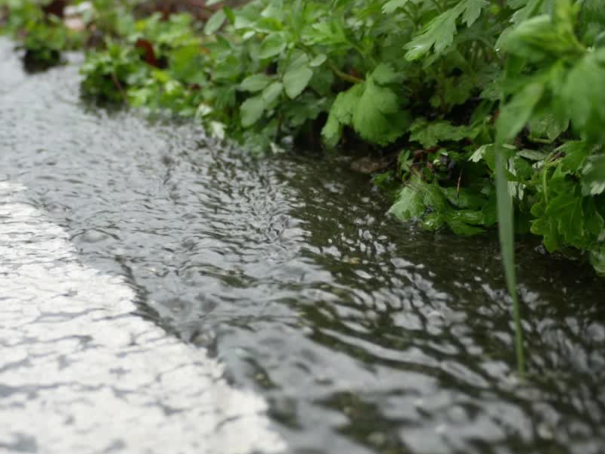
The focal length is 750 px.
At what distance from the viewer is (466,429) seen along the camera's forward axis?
109 cm

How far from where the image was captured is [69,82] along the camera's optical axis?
4.53 meters

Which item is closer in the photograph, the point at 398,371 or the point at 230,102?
the point at 398,371

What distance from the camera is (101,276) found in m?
1.64

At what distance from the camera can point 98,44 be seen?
5.53 meters

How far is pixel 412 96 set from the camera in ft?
8.07

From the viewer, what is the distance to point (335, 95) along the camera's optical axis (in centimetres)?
274

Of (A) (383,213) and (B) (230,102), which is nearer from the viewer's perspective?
(A) (383,213)

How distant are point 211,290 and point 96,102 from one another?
2.58 m

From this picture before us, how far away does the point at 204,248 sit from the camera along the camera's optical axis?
179cm

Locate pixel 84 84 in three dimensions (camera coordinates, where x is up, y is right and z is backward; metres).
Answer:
(0.79, -1.21, -4.18)

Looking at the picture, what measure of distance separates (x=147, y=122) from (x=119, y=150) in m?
0.61

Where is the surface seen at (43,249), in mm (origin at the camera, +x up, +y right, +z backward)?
(-53, -613, -1783)

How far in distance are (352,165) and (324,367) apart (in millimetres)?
1391

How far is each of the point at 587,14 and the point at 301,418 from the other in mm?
884

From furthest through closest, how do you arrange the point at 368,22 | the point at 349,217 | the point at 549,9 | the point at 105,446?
the point at 368,22, the point at 349,217, the point at 549,9, the point at 105,446

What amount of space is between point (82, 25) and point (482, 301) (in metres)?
5.68

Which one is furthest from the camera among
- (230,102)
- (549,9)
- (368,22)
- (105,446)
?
(230,102)

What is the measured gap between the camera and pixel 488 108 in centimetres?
210

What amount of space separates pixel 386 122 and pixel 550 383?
113 centimetres

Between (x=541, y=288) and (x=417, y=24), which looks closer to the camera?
(x=541, y=288)

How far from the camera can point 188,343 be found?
1349 mm

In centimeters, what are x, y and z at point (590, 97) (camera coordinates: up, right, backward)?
(19, 42, -110)
